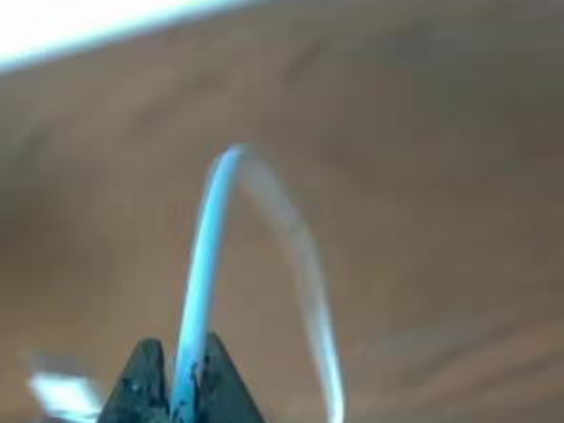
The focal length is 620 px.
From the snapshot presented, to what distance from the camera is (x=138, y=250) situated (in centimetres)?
48.6

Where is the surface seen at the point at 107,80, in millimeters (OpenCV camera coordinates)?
(-158, -119, 540)

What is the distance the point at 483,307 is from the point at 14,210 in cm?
37.5

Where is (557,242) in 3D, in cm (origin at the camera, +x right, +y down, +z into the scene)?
(17.8, 2.0, 45.1)

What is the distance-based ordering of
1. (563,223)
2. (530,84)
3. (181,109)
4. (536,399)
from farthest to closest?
(181,109) > (530,84) > (563,223) > (536,399)

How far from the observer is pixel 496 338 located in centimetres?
43.7

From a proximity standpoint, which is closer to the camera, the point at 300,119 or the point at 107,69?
the point at 300,119

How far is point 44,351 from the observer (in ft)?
1.540

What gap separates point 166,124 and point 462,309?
0.266 metres

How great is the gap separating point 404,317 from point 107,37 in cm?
35.5

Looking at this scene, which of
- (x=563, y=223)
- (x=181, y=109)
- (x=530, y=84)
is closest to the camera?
(x=563, y=223)

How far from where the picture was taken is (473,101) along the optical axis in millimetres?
490

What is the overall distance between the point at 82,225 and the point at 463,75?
0.322 metres

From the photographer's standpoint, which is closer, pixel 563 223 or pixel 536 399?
pixel 536 399

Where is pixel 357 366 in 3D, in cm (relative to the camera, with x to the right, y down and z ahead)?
(4.8, 10.4, 44.1)

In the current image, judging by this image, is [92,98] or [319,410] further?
[92,98]

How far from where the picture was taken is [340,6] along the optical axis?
0.531m

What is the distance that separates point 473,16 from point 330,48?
0.110 metres

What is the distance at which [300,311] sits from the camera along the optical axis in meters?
0.457

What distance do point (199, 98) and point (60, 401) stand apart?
270mm

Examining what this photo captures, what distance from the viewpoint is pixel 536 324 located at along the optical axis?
0.437 m

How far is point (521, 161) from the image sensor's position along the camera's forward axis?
47.1 centimetres

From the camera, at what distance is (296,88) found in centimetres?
51.3
